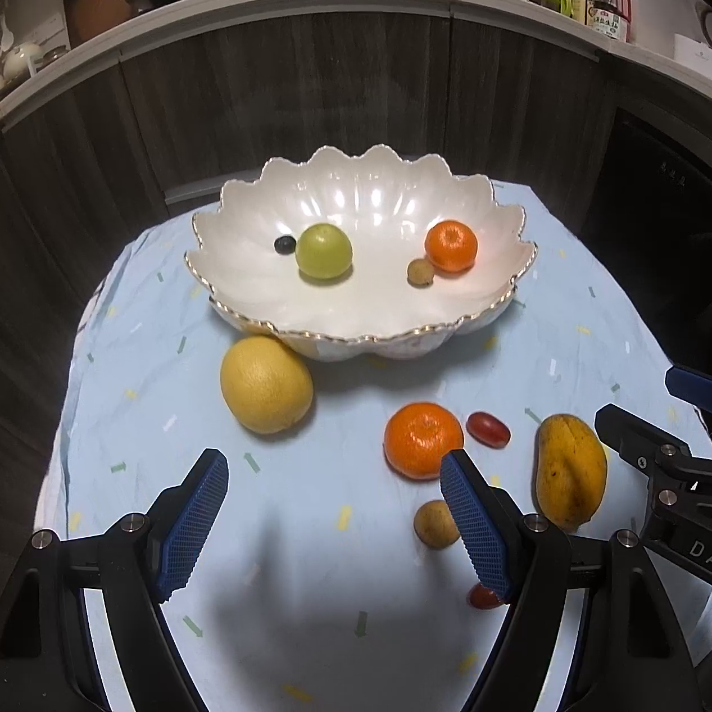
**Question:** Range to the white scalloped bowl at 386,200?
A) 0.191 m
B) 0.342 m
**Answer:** B)

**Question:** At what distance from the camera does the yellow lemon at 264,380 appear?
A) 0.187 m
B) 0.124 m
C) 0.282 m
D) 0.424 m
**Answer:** A)

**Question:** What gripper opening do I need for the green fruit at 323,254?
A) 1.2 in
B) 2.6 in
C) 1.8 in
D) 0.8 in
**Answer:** C)

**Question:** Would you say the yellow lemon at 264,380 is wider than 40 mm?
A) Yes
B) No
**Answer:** A)

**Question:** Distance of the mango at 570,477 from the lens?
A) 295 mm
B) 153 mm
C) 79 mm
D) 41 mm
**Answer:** B)

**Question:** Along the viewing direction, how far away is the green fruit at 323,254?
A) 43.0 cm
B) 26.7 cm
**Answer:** B)

